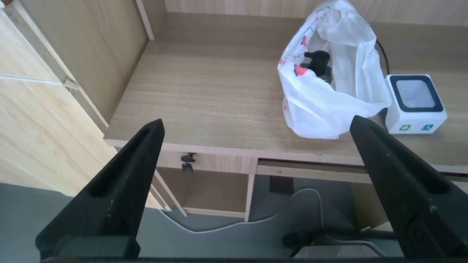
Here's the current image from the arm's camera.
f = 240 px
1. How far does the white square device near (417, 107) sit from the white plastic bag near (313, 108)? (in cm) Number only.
21.8
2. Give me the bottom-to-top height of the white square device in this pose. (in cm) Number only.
6.7
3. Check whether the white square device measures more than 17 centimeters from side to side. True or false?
false
